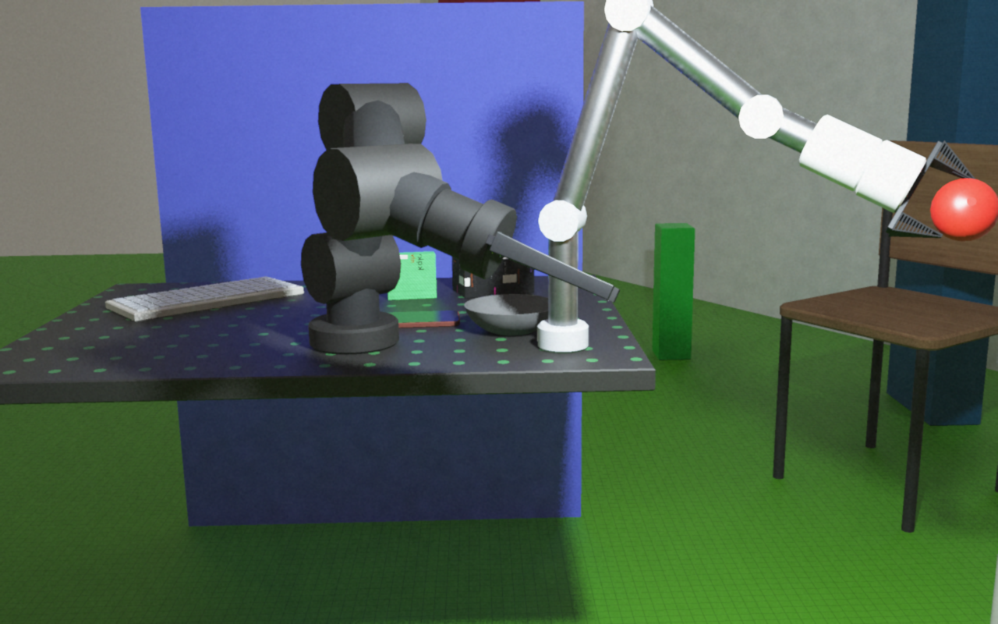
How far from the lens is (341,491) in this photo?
2312 millimetres

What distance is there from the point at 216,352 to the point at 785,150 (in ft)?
10.664

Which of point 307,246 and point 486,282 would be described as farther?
point 486,282

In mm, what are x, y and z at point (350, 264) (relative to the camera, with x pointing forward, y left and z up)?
(1321, 200, 64)

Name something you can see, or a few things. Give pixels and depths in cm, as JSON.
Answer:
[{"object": "box", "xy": [415, 277], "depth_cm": 167.8}, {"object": "bowl", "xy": [508, 307], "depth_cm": 151.5}]

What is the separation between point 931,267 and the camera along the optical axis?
2.885m

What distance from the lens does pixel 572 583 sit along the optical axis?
2.030 m

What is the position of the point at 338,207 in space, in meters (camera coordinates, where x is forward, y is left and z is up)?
(1.021, 0.167, 0.108)

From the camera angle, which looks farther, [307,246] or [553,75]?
[553,75]

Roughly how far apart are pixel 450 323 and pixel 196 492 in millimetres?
1111

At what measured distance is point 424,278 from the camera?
5.515 ft

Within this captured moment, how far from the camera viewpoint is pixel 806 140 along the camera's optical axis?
122.4 cm

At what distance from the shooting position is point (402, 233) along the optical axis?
102.4 cm

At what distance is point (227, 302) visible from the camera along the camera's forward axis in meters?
1.646

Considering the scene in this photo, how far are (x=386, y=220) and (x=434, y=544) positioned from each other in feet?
4.418

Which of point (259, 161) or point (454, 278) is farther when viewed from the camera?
point (259, 161)

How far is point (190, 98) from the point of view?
6.890 feet

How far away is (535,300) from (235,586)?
998 millimetres
